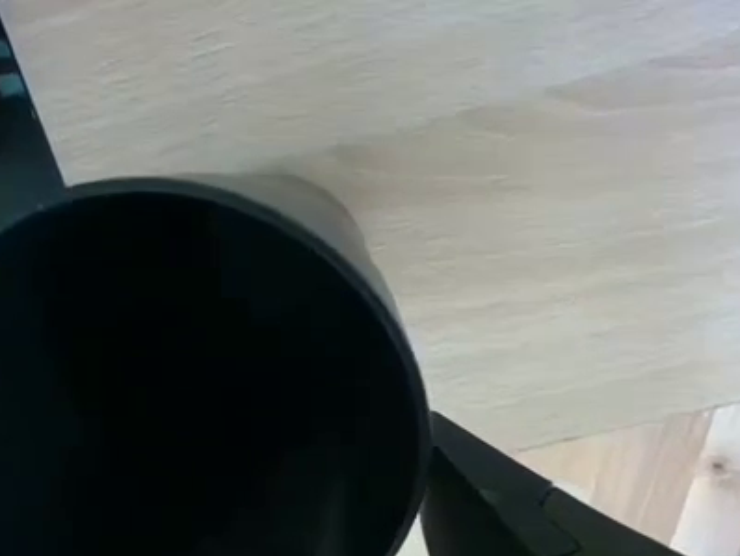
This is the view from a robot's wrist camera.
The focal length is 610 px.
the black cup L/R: left
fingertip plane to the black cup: 4.4 centimeters
